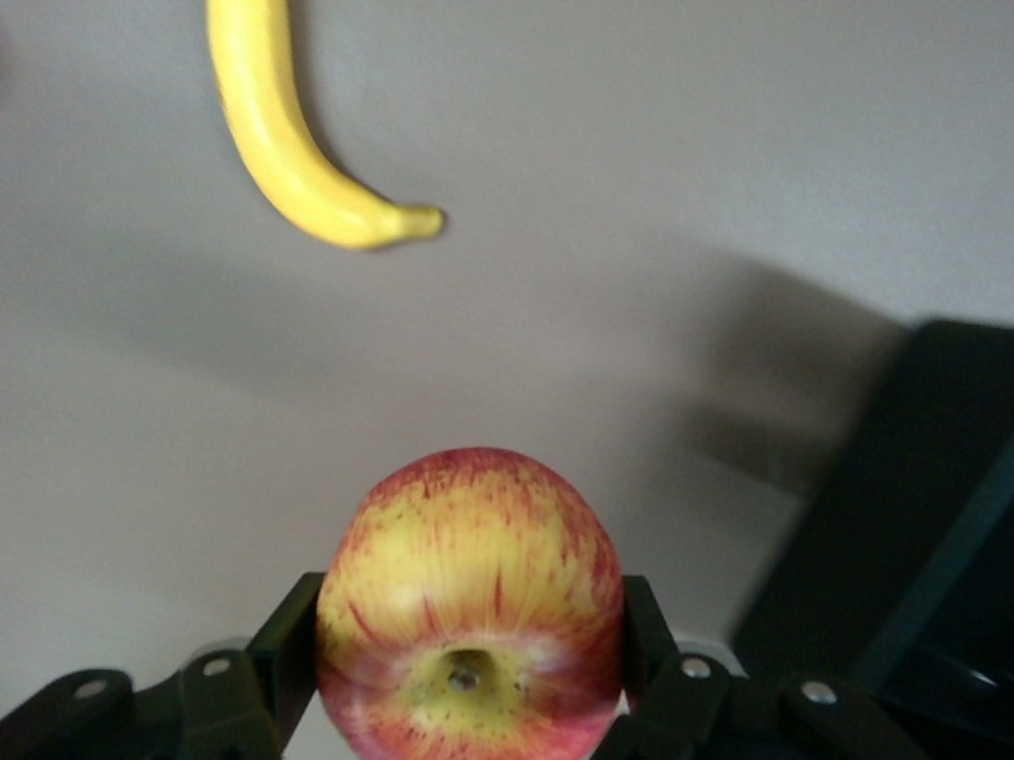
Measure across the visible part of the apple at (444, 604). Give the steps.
Real size: about 6.6 cm
Endpoints: (317, 604), (621, 604)
Size in the image = 621 - 317 = 304 px
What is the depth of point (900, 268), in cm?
37.0
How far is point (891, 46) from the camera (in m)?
0.334
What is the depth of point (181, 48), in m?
0.345
